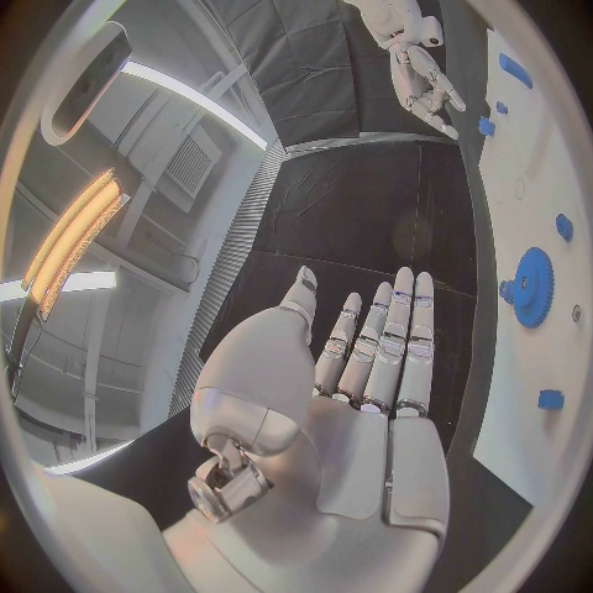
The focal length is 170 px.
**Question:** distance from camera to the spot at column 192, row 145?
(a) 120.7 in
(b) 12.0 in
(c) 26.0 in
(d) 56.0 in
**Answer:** (d) 56.0 in

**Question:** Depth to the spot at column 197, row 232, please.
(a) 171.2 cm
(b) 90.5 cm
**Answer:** (a) 171.2 cm

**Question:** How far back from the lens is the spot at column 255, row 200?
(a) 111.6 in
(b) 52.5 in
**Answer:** (b) 52.5 in

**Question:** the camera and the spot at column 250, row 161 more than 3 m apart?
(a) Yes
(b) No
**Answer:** (b) No

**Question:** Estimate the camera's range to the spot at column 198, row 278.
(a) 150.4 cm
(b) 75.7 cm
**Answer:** (a) 150.4 cm

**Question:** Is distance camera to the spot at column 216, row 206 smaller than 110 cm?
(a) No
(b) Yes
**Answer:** (a) No

